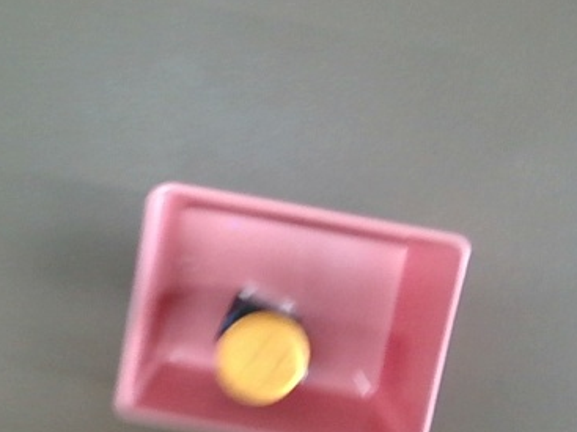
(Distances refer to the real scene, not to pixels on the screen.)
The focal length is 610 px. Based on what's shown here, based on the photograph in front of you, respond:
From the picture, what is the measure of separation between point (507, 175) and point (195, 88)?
177mm

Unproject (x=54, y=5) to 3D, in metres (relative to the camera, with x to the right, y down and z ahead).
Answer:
(-0.126, -0.113, 0.327)

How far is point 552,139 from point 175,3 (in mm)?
218

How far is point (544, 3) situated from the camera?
13.66 inches

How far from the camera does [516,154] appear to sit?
349 millimetres

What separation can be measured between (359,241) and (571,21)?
6.41 inches

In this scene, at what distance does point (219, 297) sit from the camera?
13.32 inches

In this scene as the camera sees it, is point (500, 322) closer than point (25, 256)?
No

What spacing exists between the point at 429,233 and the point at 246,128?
0.115m

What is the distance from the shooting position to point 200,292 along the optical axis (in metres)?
0.337

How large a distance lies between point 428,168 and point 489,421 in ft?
0.495

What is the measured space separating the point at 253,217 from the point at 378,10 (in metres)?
0.129

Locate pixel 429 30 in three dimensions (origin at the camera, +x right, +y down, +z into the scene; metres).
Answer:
(0.075, -0.099, 0.343)

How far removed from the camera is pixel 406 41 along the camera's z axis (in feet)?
1.122

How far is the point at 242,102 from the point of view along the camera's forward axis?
0.337 m

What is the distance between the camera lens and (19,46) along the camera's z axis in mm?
327

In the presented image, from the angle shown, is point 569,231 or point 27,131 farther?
point 569,231

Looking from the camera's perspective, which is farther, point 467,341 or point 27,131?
point 467,341

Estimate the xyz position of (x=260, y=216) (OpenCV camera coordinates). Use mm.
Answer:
(-16, 0, 335)

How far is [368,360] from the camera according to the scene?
0.346 m

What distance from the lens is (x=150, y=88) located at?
13.10 inches
